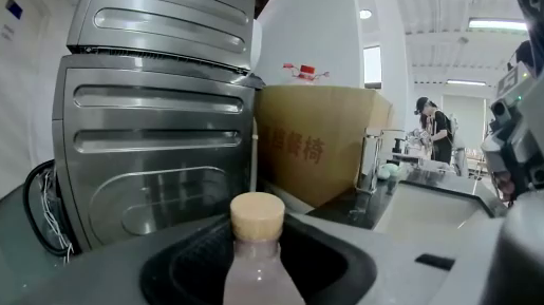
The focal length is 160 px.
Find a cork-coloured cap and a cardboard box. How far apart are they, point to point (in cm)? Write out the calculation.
Cork-coloured cap: pixel (256, 212), depth ≈ 8.8 cm
Cardboard box: pixel (311, 128), depth ≈ 56.2 cm
Gap across the image ≈ 21.5 cm
Depth gap = 56.2 - 8.8 = 47.4 cm
Straight-line distance = √(gap across the image² + depth gap²) = √(21.5² + 47.4²) = 52.0 cm
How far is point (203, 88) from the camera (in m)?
0.383
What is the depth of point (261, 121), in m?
0.786
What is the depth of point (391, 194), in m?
0.352
